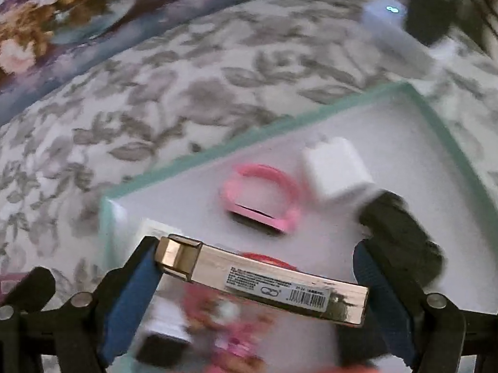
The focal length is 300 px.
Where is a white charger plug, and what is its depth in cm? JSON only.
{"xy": [337, 169], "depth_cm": 20.6}
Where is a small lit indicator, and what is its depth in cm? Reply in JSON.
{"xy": [394, 10], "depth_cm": 28.4}
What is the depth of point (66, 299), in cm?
22.5
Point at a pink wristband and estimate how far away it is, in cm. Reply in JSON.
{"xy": [262, 199], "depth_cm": 23.5}
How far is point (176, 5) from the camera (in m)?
0.378
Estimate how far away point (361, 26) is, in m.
0.320
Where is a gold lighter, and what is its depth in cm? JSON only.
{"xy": [264, 279], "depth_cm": 9.7}
